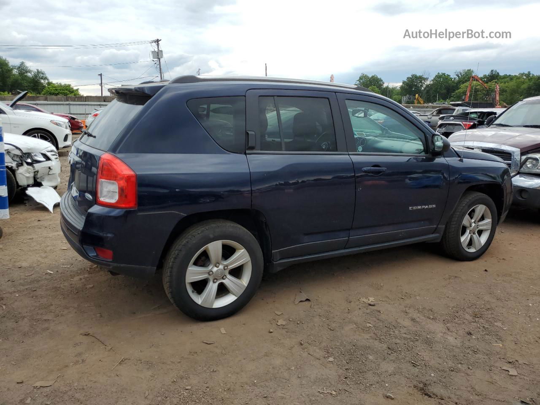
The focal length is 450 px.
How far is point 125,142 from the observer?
312cm

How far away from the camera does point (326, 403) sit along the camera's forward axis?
102 inches

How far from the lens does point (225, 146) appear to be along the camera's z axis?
11.1 feet

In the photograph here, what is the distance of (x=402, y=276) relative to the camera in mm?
4473

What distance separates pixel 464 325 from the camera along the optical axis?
3.51m

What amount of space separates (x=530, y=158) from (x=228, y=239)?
4965 millimetres

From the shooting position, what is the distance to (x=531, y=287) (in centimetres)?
430

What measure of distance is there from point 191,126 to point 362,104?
1683 millimetres

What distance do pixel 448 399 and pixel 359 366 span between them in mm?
554

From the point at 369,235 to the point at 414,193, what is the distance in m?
0.62

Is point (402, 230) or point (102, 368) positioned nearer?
point (102, 368)

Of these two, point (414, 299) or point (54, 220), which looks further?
point (54, 220)

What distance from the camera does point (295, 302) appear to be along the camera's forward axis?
3.86 metres

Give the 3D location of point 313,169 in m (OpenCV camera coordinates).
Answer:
(0.35, -0.27, 3.67)

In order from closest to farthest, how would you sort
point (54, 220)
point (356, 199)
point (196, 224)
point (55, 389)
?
point (55, 389)
point (196, 224)
point (356, 199)
point (54, 220)

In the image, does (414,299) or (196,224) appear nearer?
(196,224)

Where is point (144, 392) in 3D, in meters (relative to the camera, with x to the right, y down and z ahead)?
(-0.73, 1.11, 2.64)

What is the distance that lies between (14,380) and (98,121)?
2.04 m

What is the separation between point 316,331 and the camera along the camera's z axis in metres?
3.37

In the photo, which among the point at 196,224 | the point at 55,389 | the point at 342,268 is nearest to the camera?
the point at 55,389

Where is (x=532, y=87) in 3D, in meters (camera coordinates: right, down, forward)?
(30.40, -13.28, 52.69)

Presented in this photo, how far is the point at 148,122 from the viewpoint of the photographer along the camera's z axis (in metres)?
3.18

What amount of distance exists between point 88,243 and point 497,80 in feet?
230
